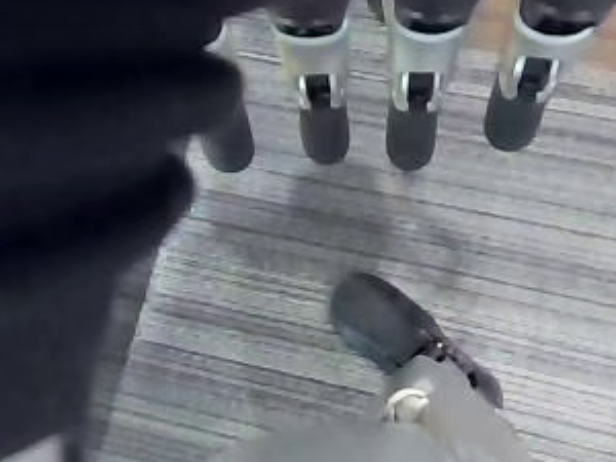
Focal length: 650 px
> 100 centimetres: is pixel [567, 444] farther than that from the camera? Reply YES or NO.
NO
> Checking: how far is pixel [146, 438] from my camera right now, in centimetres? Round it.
approximately 58 centimetres
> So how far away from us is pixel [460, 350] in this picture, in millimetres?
approximately 598 millimetres
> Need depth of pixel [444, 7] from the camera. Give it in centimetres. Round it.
approximately 12 centimetres
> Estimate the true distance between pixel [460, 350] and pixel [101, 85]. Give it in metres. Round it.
approximately 0.57 metres
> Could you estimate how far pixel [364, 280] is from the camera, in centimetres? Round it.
approximately 57 centimetres
